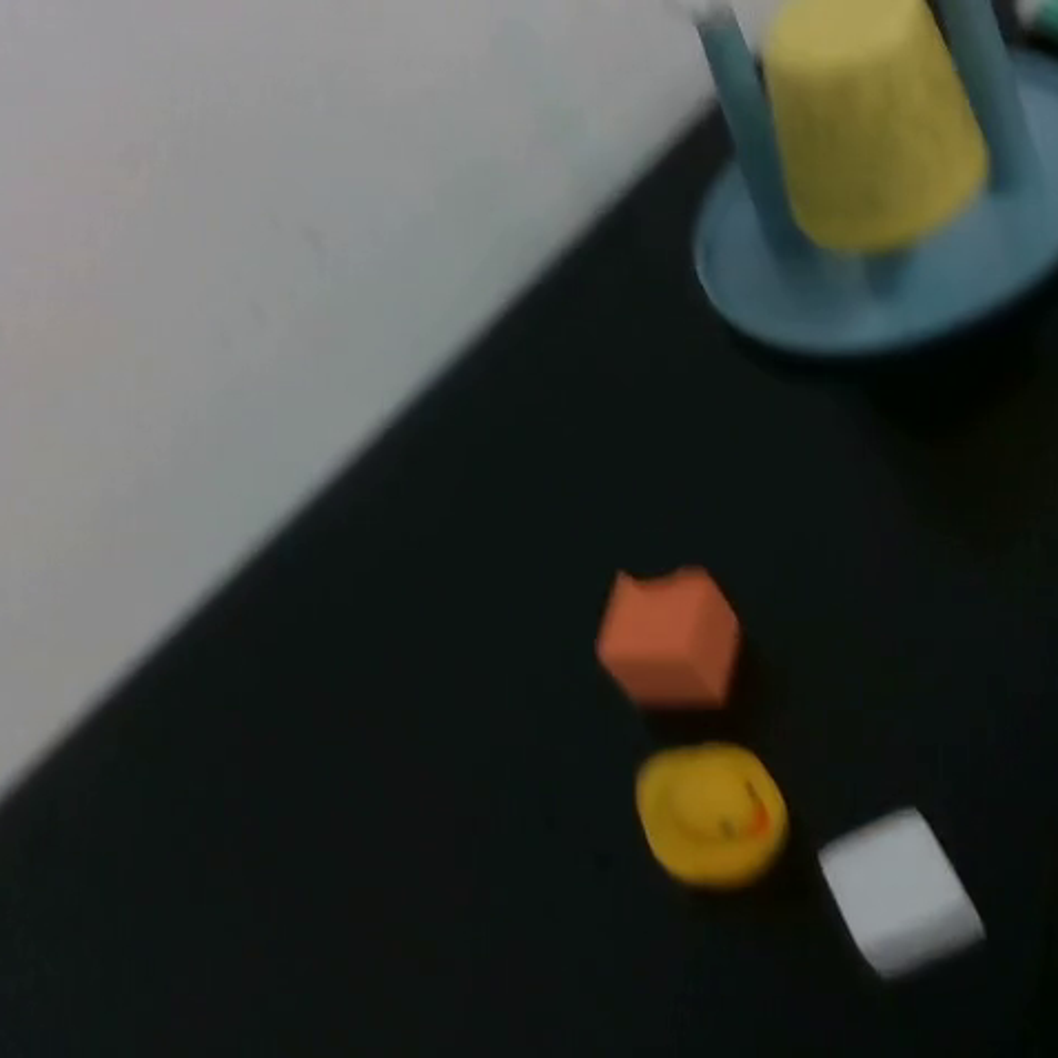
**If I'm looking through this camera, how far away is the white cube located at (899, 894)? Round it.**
Somewhere near 41 cm.

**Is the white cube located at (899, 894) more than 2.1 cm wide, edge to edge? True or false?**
True.

